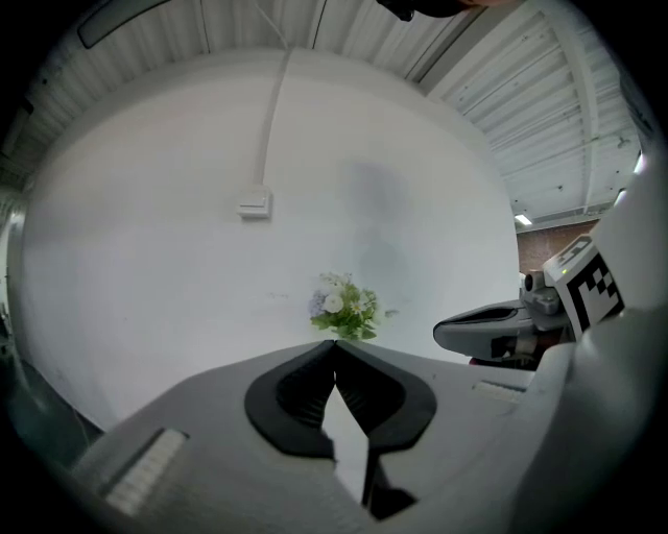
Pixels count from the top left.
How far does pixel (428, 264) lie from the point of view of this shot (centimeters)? Around 56.3 centimeters.
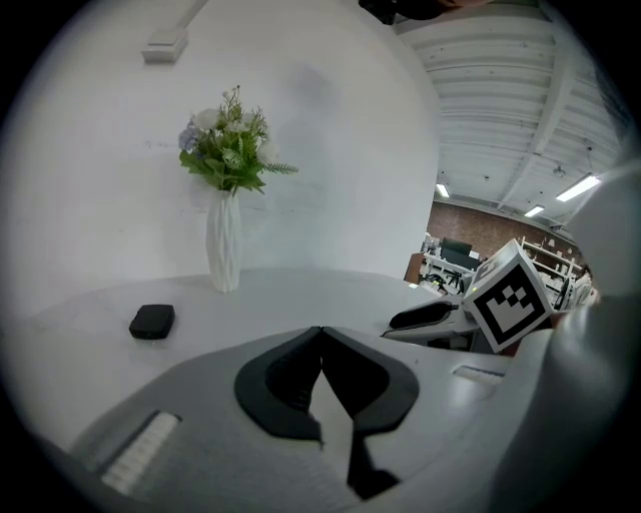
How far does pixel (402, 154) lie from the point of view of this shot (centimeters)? Around 70.2 centimeters.
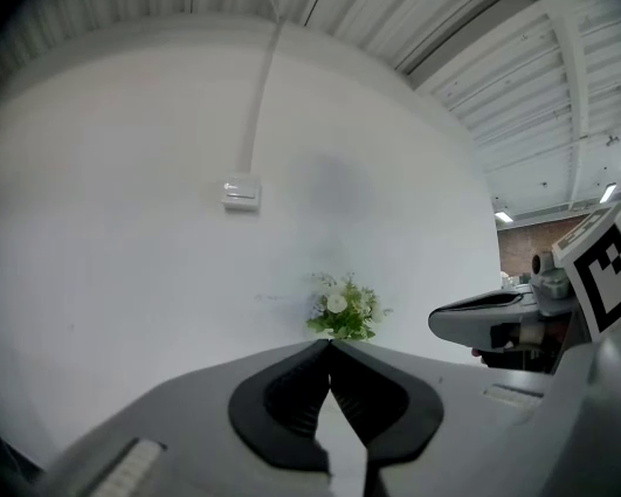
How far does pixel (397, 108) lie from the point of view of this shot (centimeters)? Around 76.0 centimeters.
